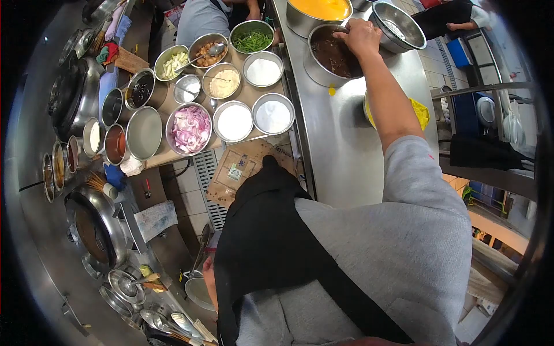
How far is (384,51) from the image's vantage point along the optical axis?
44.0 centimetres

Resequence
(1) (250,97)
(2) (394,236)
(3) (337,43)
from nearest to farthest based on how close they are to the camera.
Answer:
(2) (394,236) < (3) (337,43) < (1) (250,97)

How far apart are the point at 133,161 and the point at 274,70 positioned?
59.3cm

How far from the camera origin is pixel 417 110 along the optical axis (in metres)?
0.463

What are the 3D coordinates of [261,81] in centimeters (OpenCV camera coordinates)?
(-4.9, -28.3, 49.4)

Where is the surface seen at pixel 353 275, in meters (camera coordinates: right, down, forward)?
(0.081, 0.109, 0.155)

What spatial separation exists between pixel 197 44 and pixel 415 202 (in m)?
0.727

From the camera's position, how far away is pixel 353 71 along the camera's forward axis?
43.6cm

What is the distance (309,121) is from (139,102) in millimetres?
593

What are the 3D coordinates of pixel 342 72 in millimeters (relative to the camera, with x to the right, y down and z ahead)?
(191, -295, 435)

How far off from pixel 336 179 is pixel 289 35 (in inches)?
18.96

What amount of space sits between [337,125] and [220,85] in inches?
15.09

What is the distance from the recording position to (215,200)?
1.355 metres

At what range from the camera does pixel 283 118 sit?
533 millimetres

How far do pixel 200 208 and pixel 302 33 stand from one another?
1385 mm

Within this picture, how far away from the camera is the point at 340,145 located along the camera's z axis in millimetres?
506

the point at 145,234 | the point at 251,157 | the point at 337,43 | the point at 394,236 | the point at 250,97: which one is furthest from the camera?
the point at 251,157

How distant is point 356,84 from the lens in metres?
0.475

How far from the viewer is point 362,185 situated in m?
0.513

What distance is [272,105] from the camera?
52.8 centimetres

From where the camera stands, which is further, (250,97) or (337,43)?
(250,97)

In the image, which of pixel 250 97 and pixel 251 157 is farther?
pixel 251 157

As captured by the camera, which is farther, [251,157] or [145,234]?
[251,157]
